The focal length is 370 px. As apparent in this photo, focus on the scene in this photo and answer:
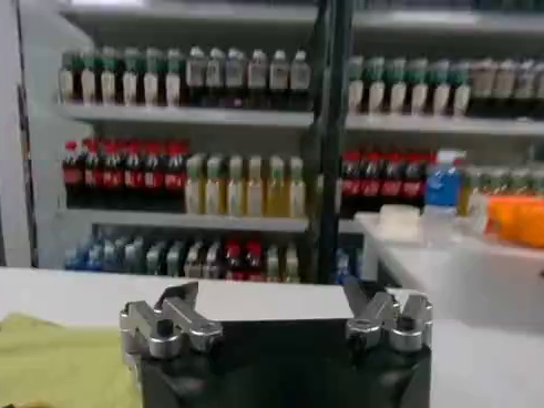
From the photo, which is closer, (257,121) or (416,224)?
(416,224)

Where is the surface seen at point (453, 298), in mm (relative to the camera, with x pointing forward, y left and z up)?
(537, -266, -138)

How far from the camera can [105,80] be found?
123.5 cm

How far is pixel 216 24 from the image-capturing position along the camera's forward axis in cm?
131.6

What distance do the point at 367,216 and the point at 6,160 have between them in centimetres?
183.1

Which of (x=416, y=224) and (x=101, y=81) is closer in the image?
(x=416, y=224)

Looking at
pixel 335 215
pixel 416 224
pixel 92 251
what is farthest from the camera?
pixel 92 251

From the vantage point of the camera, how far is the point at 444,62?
49.46 inches

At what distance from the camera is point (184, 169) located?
1286 millimetres

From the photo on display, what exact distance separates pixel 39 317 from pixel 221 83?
996mm

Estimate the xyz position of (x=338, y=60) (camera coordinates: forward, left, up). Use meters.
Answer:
(1.110, -0.199, 0.430)

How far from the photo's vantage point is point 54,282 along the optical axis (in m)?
0.53

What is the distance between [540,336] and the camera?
0.44 metres

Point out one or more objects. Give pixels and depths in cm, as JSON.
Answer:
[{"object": "shirt", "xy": [6, 360], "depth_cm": 31.6}]

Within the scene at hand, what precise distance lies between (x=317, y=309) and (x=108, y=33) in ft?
4.82

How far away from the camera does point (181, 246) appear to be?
4.628ft

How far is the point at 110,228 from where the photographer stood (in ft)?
5.03

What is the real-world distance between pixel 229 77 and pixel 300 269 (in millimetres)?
718
